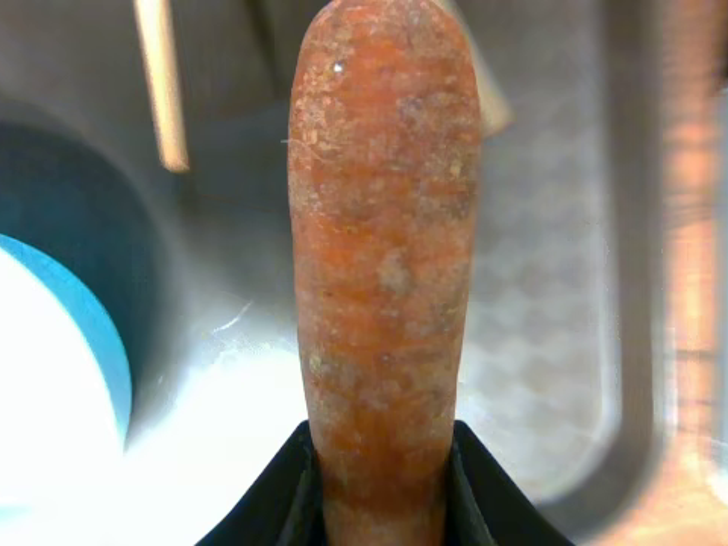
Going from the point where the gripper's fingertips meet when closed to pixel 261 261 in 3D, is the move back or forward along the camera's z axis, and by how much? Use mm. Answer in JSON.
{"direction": "forward", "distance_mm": 66}

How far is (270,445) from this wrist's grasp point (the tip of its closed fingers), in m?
0.085

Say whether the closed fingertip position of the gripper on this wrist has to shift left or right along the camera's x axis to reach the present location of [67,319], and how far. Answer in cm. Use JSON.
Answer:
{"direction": "left", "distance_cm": 6.7}

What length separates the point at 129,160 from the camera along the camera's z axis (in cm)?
15.3

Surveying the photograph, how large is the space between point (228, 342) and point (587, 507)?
146 mm

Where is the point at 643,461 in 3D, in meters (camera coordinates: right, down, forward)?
(0.104, 0.070, 0.179)

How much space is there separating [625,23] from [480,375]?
13.1 cm

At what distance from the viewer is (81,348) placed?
112mm

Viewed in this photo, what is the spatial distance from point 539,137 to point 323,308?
0.428 feet

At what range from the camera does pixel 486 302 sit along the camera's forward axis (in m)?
0.172

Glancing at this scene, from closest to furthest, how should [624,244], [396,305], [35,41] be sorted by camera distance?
[396,305] → [35,41] → [624,244]

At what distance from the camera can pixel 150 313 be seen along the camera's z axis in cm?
15.9

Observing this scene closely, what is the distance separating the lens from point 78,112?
0.150 m

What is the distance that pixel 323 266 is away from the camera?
0.064 meters

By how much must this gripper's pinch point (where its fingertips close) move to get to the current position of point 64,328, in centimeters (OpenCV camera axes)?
(-6.8, -2.2, 1.5)

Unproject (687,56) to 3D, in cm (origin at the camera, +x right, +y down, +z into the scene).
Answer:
(11.4, -7.6, 16.9)

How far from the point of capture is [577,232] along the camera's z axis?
0.567 feet

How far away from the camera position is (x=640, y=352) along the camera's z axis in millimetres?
179

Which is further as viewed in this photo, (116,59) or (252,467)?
(252,467)

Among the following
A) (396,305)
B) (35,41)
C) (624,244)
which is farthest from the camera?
(624,244)

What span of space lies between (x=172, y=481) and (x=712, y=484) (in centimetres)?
21.0

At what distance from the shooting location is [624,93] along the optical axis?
0.548 ft

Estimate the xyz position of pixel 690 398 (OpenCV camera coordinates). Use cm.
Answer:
(12.8, 4.9, 18.9)

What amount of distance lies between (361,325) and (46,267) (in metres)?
0.104

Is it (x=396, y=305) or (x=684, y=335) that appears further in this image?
(x=684, y=335)

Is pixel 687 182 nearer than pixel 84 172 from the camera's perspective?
No
